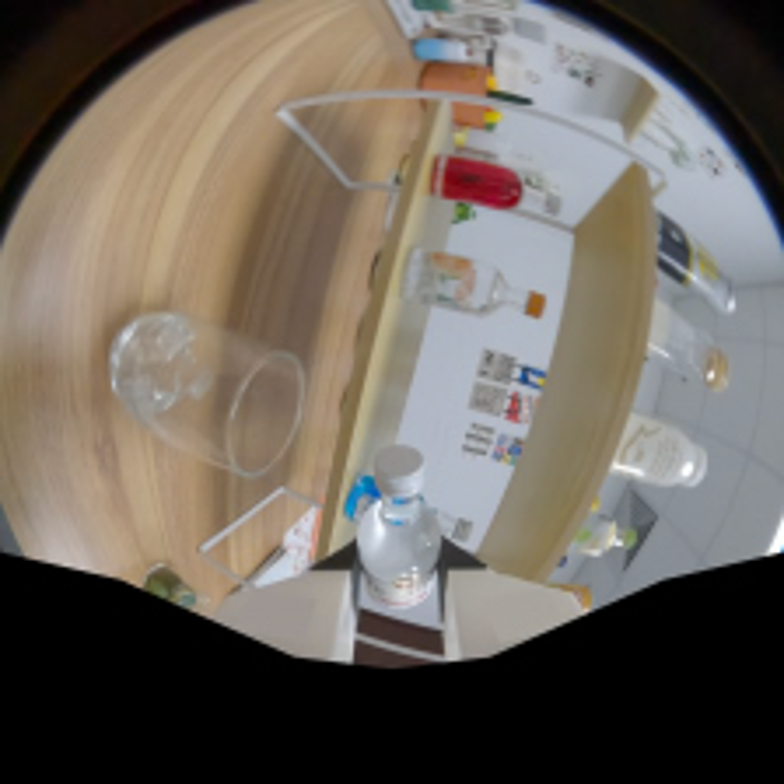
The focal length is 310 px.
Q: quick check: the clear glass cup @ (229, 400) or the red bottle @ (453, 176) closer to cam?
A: clear glass cup
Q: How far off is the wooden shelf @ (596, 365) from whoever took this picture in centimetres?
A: 20.1
